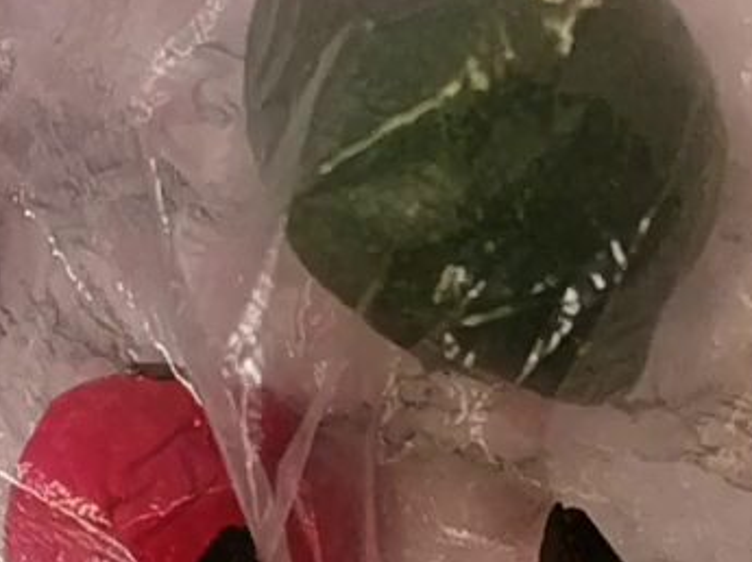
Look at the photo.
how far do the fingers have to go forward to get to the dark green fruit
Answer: around 39 millimeters
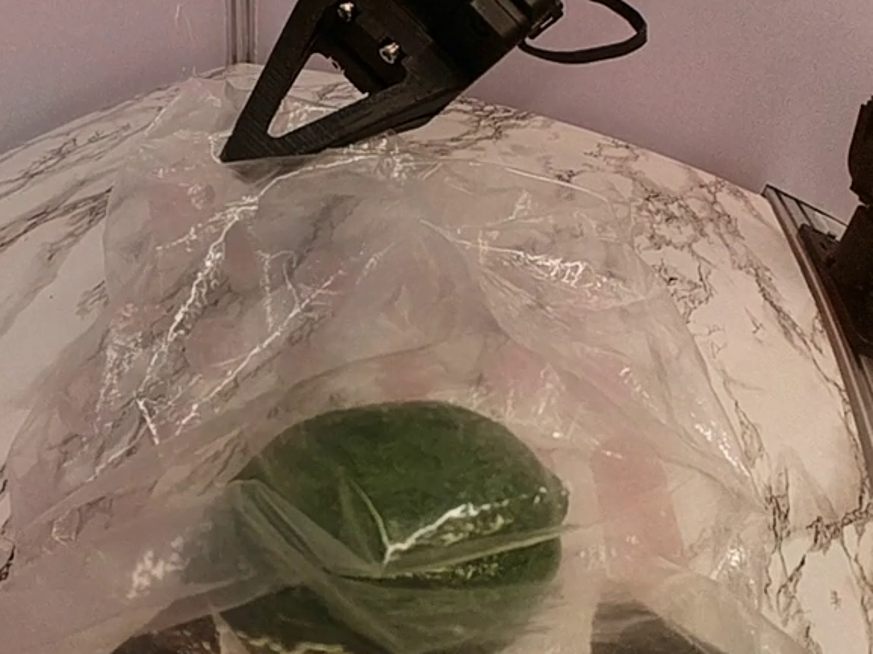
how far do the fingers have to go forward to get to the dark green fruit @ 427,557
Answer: around 18 millimeters
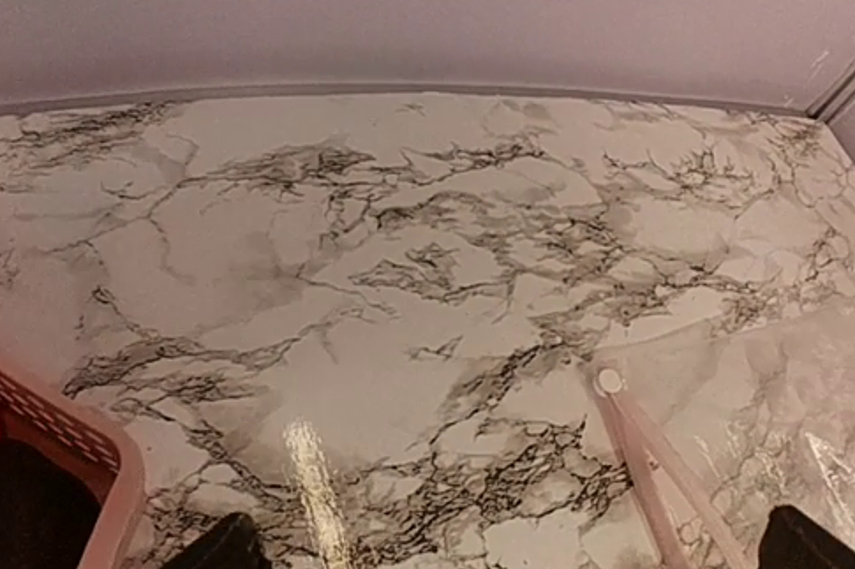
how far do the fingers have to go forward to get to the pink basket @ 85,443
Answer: around 78 millimeters
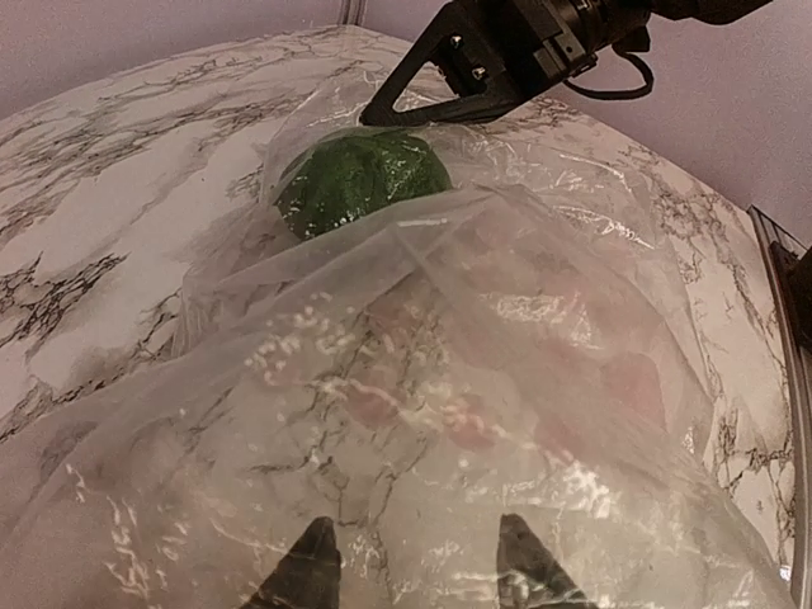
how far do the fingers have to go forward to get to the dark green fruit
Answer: around 133 millimeters
